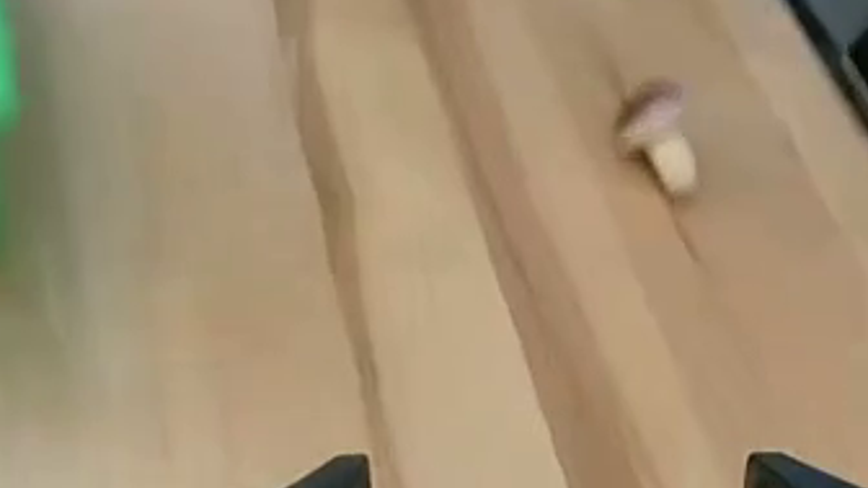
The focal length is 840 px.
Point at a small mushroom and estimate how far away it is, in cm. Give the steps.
Pixel: (649, 120)
Endpoints: (643, 83), (665, 189)
Size in the image = √((665 − 643)² + (189 − 83)²) = 108 px
Real size ≈ 3.5 cm
Distance = focal length × real size ÷ size in the image = 840 × 3.5 ÷ 108 = 27.2 cm
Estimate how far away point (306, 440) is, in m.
0.197
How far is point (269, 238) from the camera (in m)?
0.224
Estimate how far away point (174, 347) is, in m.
0.200
